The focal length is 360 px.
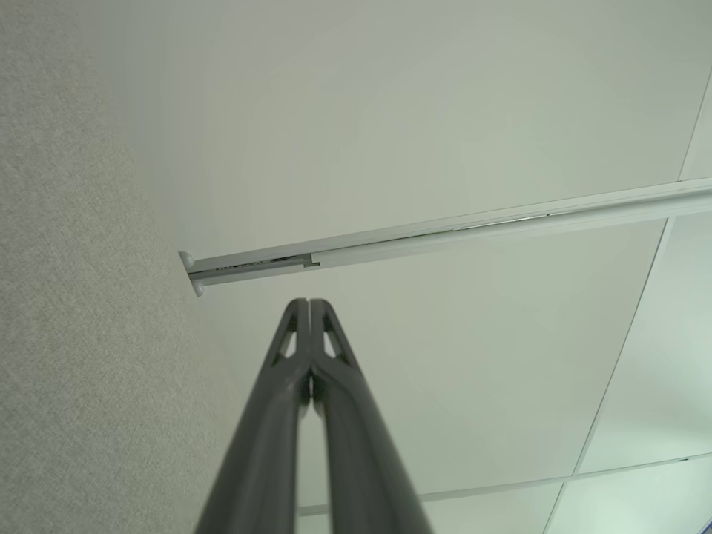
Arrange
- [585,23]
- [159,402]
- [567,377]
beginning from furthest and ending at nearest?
1. [567,377]
2. [585,23]
3. [159,402]

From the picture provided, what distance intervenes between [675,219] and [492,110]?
546mm

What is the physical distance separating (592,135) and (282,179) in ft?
1.972

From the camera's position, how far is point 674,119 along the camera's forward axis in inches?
29.52

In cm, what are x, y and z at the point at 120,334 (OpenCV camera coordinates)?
(-16.5, 4.7, 23.5)

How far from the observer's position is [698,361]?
44.67 inches

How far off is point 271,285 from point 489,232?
48.4 centimetres

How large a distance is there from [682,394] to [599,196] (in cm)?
85.4

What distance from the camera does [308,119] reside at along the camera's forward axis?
646mm

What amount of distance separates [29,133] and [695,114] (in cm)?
104.1

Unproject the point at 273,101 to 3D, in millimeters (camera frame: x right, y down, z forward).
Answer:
(-143, -287, 622)

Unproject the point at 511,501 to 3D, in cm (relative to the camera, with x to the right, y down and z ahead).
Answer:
(56.6, 85.6, 132.4)

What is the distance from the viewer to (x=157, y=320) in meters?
0.292

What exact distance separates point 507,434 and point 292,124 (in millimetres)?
1105

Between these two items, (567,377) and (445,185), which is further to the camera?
(567,377)

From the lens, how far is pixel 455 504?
133.9 cm

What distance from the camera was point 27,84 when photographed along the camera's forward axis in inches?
7.63

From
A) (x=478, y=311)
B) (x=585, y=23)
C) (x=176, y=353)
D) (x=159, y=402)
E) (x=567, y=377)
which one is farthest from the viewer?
(x=567, y=377)

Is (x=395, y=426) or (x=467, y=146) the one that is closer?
(x=467, y=146)

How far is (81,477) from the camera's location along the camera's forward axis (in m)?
0.173

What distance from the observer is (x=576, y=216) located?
0.816 meters

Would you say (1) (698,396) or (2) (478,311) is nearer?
(2) (478,311)

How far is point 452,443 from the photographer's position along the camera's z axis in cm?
114.6
